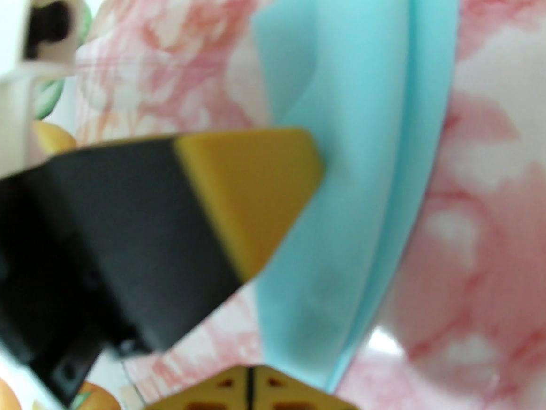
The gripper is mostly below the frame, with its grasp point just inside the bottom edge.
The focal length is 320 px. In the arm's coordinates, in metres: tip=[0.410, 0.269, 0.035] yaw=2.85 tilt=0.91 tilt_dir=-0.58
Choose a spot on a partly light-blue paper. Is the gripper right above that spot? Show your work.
Partly light-blue paper: at (359, 72)
Going straight down, the gripper lands at: (327, 346)
Gap right in the picture ≈ 0.011 m
Gap up in the picture ≈ 0.092 m
Picture right, in the arm's axes = (cos(yaw), sin(yaw)) = (cos(2.85), sin(2.85)) = (-0.958, 0.287)
Picture up, in the arm's axes = (-sin(yaw), cos(yaw)) = (-0.287, -0.958)
Move = gap right × picture right + gap up × picture up = 0.011 × (-0.958, 0.287) + 0.092 × (-0.287, -0.958) = (-0.037, -0.085) m
Target = tip + move = (0.410, 0.269) + (-0.037, -0.085) = (0.373, 0.184) m
Length of the move = √((-0.037)² + (-0.085)²) = 0.093 m
Lined up (within 0.02 m)? 0.093 ≥ 0.02, so no
